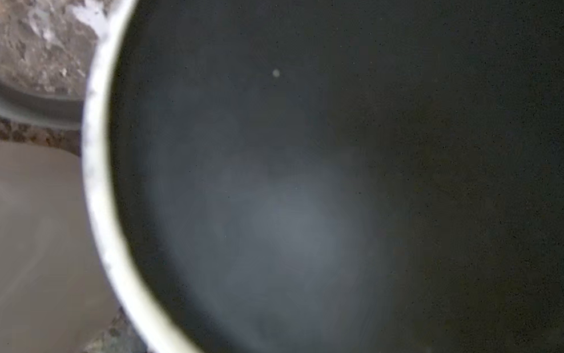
Next, the distance between the point at (17, 44) and the point at (13, 321).
Options: 6.1 cm | 3.3 cm | 20.1 cm | 11.1 cm
Answer: 11.1 cm
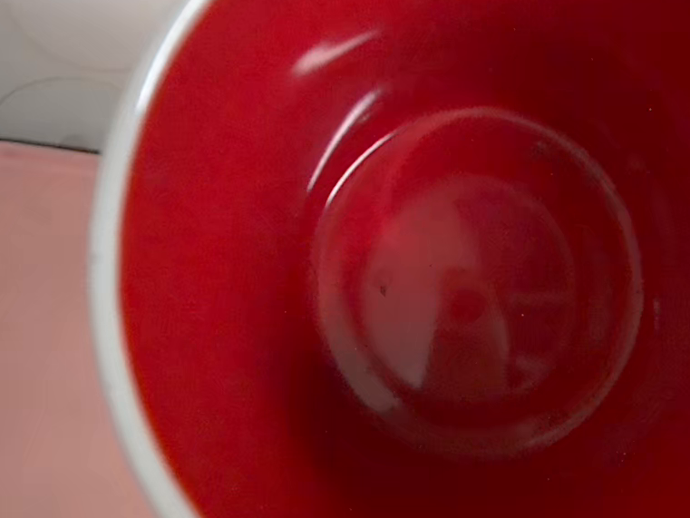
Next, the distance between the point at (18, 162) and the point at (18, 308).
Options: 9.9 cm | 5.0 cm | 2.5 cm
Answer: 9.9 cm
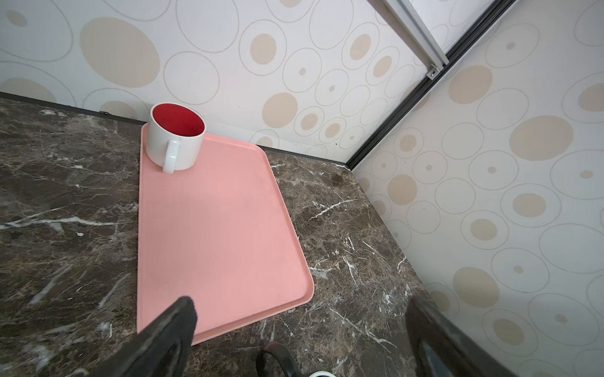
Next, the distance between the point at (112, 100) and the point at (344, 332).
Options: 59.6 cm | 6.8 cm | 29.0 cm | 14.1 cm
Answer: 59.6 cm
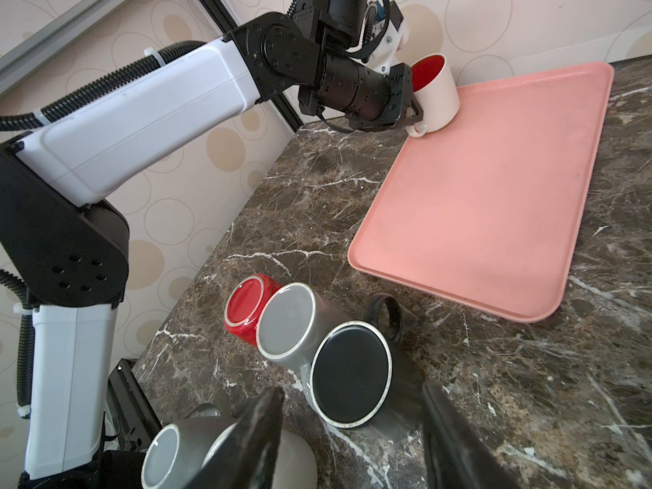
Next, the distance between the point at (415, 432) and the point at (470, 235).
Options: 21.7 cm | 8.6 cm | 13.7 cm
Answer: 21.7 cm
